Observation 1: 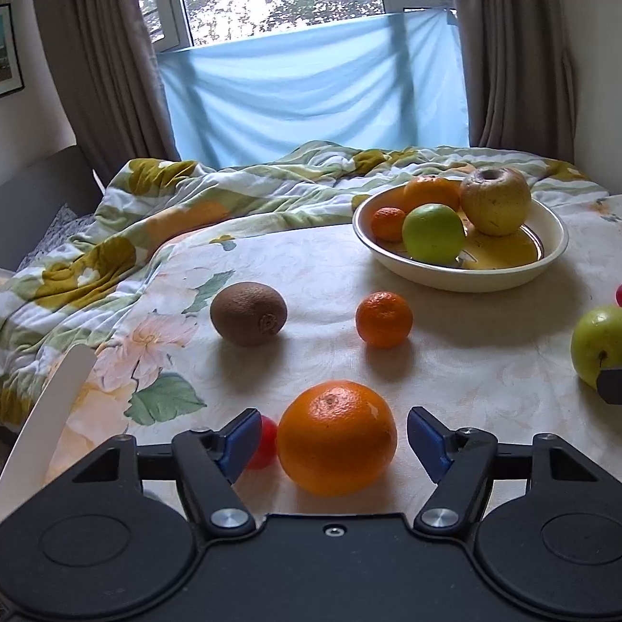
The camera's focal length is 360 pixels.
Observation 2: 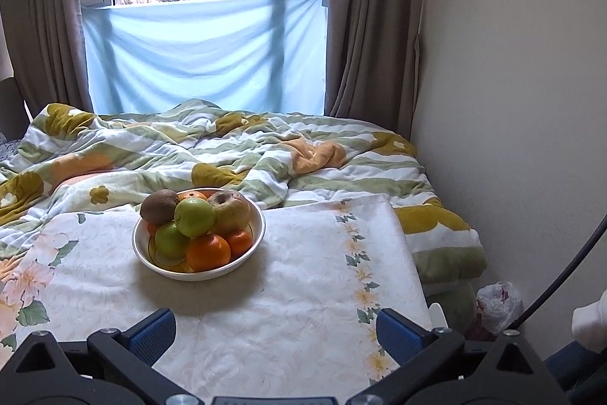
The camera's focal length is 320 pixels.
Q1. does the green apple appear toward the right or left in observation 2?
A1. Left.

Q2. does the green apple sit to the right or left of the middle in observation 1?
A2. Right.

